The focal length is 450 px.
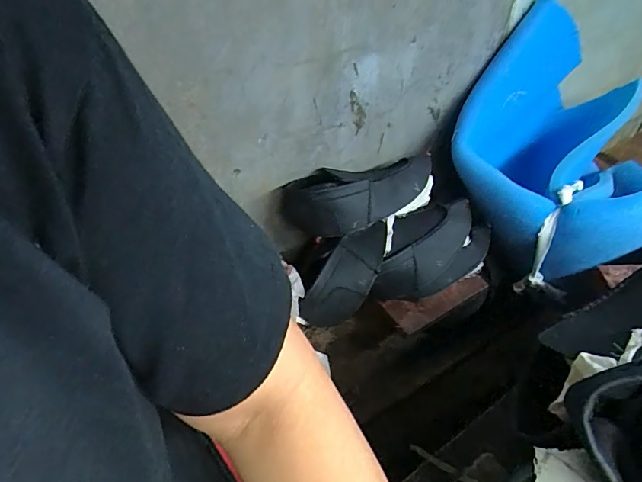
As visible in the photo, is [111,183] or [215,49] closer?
[111,183]

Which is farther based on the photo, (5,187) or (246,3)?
(246,3)

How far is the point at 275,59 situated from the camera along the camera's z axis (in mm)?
630

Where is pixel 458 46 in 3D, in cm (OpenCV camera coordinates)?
(24.8, -35.1, 80.9)

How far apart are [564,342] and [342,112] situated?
1.611ft

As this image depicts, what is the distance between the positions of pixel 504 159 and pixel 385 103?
344mm

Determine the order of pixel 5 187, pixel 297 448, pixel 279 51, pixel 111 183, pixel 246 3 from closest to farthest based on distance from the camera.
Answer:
pixel 5 187
pixel 111 183
pixel 297 448
pixel 246 3
pixel 279 51

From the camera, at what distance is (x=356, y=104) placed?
29.66 inches

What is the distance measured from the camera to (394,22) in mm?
722

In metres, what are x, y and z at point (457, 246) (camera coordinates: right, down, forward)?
(0.230, 0.010, 0.756)

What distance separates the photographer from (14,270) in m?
0.121

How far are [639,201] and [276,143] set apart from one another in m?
0.571

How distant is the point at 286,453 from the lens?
0.818 feet

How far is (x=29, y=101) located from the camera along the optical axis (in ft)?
0.399

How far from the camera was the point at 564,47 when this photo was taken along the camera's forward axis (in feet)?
2.867

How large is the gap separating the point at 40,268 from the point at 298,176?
2.180ft

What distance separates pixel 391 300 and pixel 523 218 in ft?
0.868

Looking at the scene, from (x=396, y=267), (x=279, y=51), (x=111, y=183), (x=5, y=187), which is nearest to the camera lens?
(x=5, y=187)

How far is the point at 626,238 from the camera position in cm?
70.6

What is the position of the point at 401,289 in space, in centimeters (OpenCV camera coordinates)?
(13.6, 8.2, 75.5)

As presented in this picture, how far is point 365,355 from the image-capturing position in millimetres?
817

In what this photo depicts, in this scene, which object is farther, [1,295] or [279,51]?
[279,51]

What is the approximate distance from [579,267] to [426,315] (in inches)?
10.53
